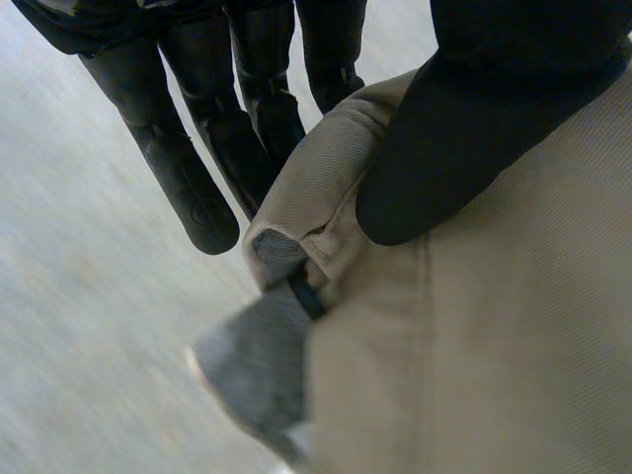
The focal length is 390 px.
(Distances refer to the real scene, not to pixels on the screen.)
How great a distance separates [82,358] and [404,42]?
0.728 metres

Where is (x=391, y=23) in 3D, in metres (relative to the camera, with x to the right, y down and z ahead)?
(0.135, -0.394, 0.698)

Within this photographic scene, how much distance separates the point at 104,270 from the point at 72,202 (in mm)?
105

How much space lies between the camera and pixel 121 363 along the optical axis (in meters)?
0.533

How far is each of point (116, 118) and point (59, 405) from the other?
40.7 centimetres

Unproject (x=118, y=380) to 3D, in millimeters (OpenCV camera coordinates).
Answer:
(-274, 194, 530)

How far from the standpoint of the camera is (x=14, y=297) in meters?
0.512

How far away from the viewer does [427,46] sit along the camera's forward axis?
2.327 ft

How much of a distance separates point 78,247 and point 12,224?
0.088 m

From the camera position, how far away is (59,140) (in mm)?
547

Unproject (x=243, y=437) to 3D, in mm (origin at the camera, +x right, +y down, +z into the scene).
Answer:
(-106, 286, 558)

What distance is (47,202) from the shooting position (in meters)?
0.534

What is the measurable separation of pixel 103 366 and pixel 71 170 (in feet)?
0.917

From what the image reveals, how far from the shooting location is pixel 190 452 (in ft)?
1.773

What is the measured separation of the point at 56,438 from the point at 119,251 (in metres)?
0.257

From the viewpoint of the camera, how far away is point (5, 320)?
0.507 m

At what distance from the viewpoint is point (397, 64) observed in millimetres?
690

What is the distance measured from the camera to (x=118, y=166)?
562mm
